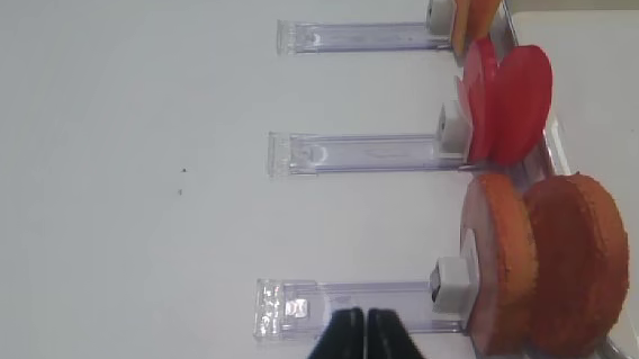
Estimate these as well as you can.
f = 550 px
<question>What distance is the tray located at column 630, row 355 from the robot's fingertips, in centimeters?</question>
<answer>about 26.8 centimeters</answer>
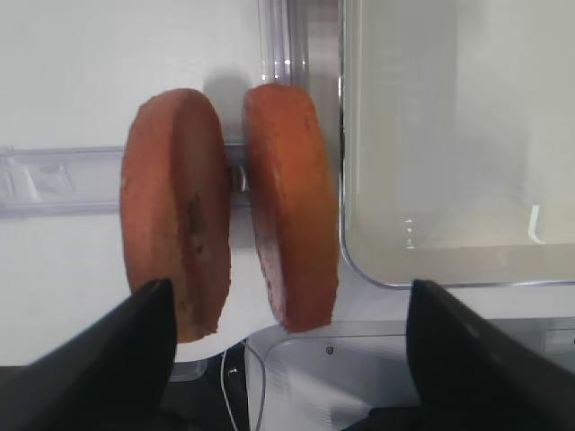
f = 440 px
<question>What distance is the white tray located at column 348, row 180 from the robot's fingertips, in centimeters?</question>
<answer>about 10.7 centimeters</answer>
